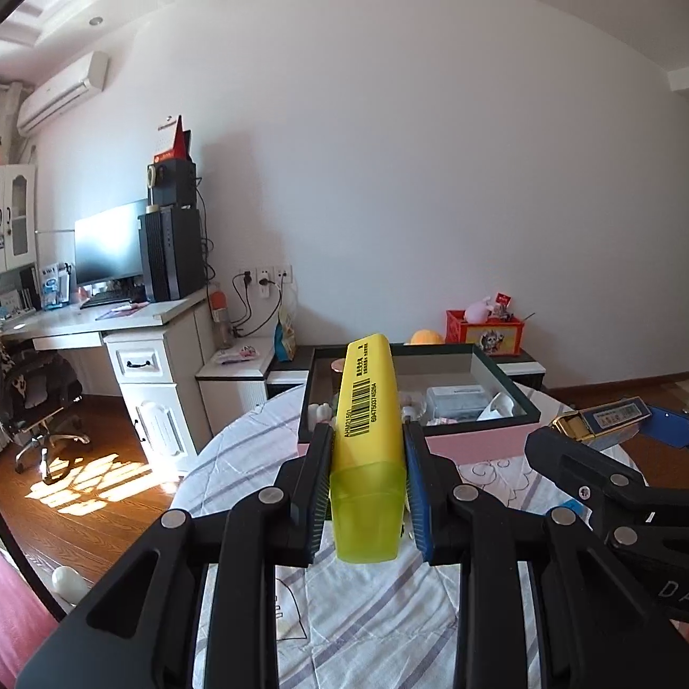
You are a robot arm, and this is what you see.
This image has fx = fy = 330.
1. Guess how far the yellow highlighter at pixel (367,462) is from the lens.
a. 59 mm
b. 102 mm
b
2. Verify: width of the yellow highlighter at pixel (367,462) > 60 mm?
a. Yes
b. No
b
